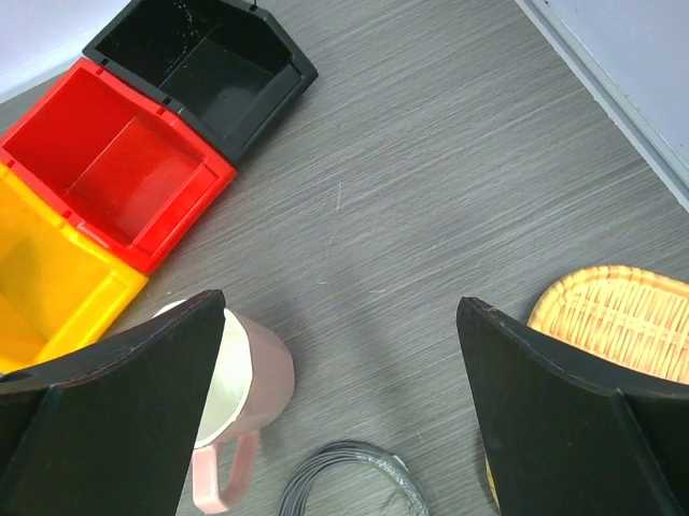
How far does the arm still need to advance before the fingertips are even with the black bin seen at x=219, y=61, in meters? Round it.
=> 0.38 metres
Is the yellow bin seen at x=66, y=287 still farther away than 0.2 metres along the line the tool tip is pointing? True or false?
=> False
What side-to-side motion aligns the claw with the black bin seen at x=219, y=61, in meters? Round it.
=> Left 0.14 metres
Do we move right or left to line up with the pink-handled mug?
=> Left
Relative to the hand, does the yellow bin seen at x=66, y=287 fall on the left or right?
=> Left
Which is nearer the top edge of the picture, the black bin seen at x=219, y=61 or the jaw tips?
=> The black bin seen at x=219, y=61
